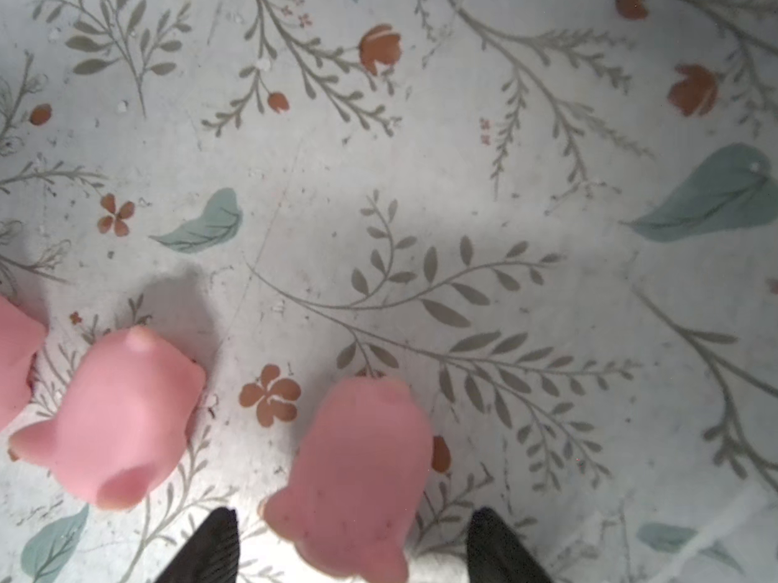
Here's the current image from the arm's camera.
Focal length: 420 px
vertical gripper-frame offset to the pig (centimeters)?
Up 1.6 cm.

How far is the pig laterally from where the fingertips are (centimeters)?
Right 0.1 cm.

